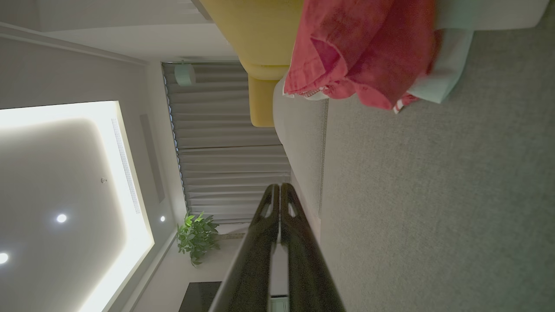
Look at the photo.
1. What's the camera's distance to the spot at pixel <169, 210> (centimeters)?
Around 402.0 cm.
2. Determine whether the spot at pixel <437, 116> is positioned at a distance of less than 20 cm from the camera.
Yep
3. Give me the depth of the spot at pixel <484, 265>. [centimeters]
The camera is 11.1 cm from the spot at pixel <484, 265>.
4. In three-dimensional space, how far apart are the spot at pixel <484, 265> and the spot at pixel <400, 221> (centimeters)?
It's about 6.6 cm.
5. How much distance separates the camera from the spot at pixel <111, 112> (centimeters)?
248.5 cm or so.
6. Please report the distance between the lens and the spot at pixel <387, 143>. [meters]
It's about 0.192 m away.
